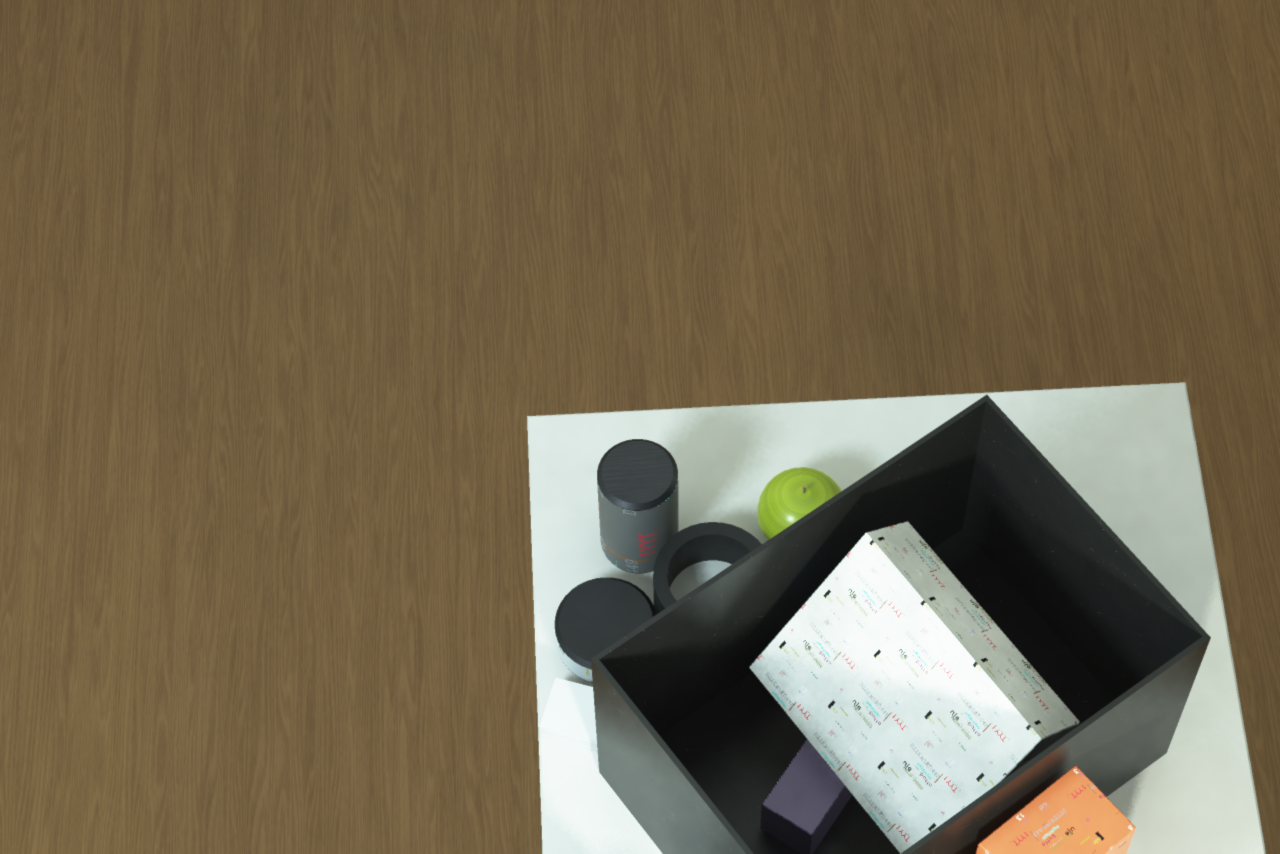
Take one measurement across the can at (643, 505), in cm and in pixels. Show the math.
True span: about 6.3 cm
Opposite edges: (599, 506), (677, 505)
Span in pixels = sqrt((677 - 599)^2 + (506 - 505)^2) = 78 px
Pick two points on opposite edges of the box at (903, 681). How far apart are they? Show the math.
True span: about 20.4 cm
Opposite edges: (823, 582), (990, 788)
Span in pixels = sqrt((990 - 823)^2 + (788 - 582)^2) = 265 px
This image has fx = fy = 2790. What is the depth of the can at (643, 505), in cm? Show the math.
Distance = focal length * true span / span in pixels = 2790 * 6.3 / 78 = 225.3 cm
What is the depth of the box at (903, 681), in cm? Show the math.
Distance = focal length * true span / span in pixels = 2790 * 20.4 / 265 = 214.8 cm
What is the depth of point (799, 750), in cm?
221.1
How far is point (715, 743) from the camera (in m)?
2.270
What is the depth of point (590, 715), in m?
2.262
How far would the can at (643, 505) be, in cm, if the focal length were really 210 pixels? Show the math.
Distance = focal length * true span / span in pixels = 210 * 6.3 / 78 = 17.0 cm
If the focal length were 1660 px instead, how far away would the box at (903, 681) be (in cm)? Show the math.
Distance = focal length * true span / span in pixels = 1660 * 20.4 / 265 = 127.8 cm
